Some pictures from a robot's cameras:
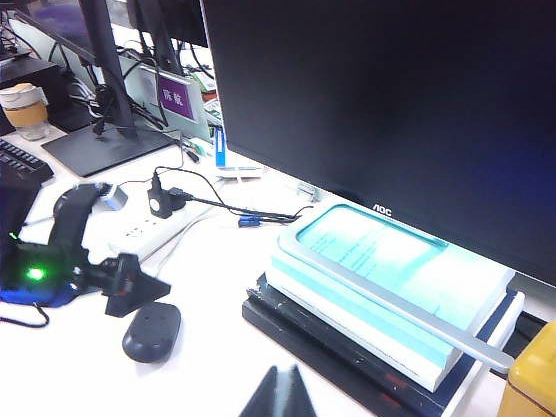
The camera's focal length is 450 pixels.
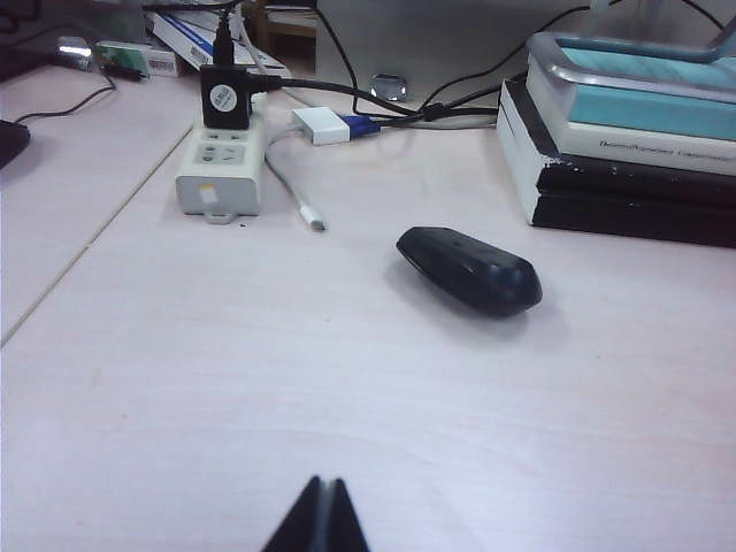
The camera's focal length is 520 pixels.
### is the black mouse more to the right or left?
Right.

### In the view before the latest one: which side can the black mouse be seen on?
Left.

